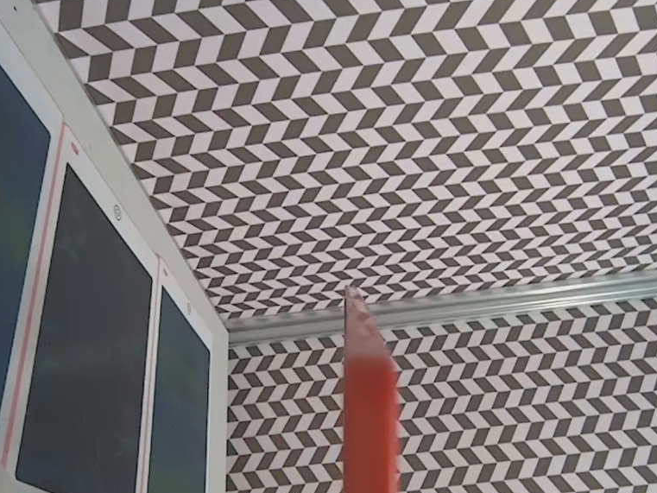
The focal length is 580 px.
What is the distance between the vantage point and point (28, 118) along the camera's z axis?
17.12 inches

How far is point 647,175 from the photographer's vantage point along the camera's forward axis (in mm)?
708

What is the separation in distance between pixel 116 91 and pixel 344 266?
0.389 metres

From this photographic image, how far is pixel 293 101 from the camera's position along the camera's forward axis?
1.843ft

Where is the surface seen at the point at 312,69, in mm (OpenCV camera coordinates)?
(-12, -145, 535)

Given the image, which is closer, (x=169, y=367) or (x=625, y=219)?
(x=169, y=367)

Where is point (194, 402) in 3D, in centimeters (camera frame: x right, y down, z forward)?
(-16.9, 19.0, 72.2)

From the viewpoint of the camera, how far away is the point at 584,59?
0.554m

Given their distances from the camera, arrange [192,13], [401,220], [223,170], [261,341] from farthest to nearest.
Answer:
[261,341] > [401,220] > [223,170] > [192,13]

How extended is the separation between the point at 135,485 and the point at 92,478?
84mm

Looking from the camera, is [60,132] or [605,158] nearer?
[60,132]

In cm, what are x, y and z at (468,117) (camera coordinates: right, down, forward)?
(14.3, -11.9, 60.3)

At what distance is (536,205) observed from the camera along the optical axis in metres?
0.737

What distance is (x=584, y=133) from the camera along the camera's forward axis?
0.635 meters

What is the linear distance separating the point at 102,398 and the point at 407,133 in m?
0.383

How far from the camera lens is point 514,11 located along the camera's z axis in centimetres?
50.8

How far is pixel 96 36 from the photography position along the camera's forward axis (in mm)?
480

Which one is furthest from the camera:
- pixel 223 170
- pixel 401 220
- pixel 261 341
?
pixel 261 341

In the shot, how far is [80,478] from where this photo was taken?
0.437 meters

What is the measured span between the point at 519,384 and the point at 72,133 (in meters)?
0.678

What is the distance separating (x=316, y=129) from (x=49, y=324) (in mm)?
305

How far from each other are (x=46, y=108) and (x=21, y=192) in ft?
0.256

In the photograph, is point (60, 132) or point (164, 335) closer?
point (60, 132)
